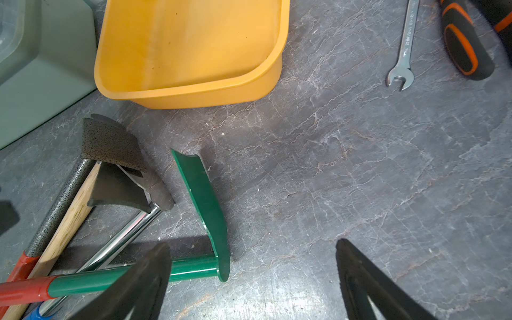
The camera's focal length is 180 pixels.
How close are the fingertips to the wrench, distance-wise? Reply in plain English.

The wrench is located 0.235 meters from the end effector's fingertips.

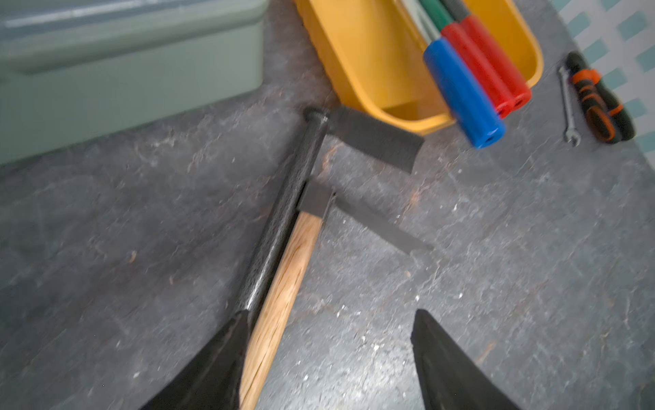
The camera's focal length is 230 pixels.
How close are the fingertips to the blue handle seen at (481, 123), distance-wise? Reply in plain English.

The blue handle is located 0.192 meters from the end effector's fingertips.

